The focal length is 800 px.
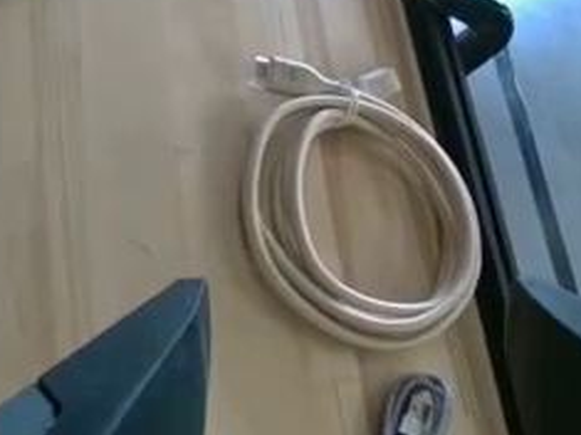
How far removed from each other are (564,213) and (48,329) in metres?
1.94

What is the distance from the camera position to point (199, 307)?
0.10 metres

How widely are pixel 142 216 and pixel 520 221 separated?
171.4 centimetres

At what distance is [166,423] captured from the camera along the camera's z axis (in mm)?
83

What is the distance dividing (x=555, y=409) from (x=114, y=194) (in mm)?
289

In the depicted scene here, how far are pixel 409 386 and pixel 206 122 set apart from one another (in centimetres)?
16.5

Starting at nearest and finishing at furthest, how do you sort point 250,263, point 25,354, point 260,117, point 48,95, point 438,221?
point 25,354 → point 48,95 → point 250,263 → point 260,117 → point 438,221

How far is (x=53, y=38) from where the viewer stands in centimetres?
36.9

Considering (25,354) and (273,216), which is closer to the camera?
(25,354)

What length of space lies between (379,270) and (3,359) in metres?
0.20

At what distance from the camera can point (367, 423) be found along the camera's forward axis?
38.6cm

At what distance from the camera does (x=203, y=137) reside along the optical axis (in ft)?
1.30

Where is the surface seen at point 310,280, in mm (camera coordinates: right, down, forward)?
(9, 30, 385)

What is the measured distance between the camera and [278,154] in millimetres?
409

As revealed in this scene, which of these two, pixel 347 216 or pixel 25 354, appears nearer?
pixel 25 354

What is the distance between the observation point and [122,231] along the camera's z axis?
35.1 cm

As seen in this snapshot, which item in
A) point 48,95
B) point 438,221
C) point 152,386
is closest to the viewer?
point 152,386

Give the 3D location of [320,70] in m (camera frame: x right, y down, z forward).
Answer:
(0.017, -0.086, 0.465)

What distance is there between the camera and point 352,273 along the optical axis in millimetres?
417

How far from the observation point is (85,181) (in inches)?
13.78

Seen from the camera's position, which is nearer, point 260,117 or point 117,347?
point 117,347

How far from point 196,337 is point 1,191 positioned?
259mm

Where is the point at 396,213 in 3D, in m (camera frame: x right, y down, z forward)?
(0.060, -0.003, 0.454)
